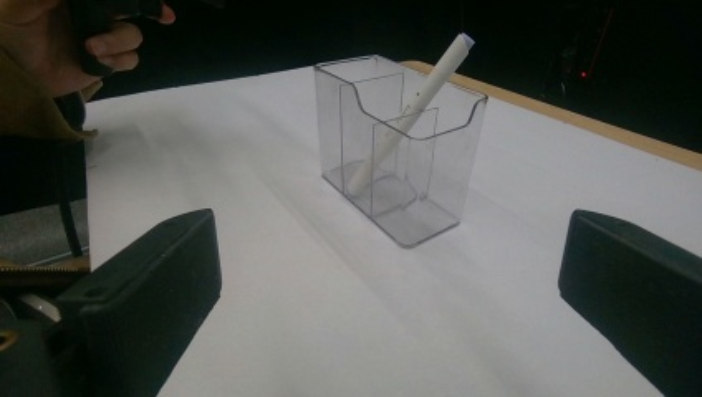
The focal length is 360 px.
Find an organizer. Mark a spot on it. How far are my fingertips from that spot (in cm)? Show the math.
Where the fingertips would meet: pixel (378, 219), depth ≈ 11.2 cm
Organizer: pixel (411, 199), depth ≈ 23.5 cm
Ahead = object depth - fingertip depth = 23.5 - 11.2 = 12.3 cm
Right of the fingertips ≈ 3.1 cm
Down from the fingertips ≈ -0.6 cm
Total distance = √(ahead² + right² + down²) = √(12.3² + 3.1² + (-0.6)²) = 12.7 cm
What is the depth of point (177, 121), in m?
0.445
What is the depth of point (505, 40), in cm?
164.7
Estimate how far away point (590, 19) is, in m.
1.816
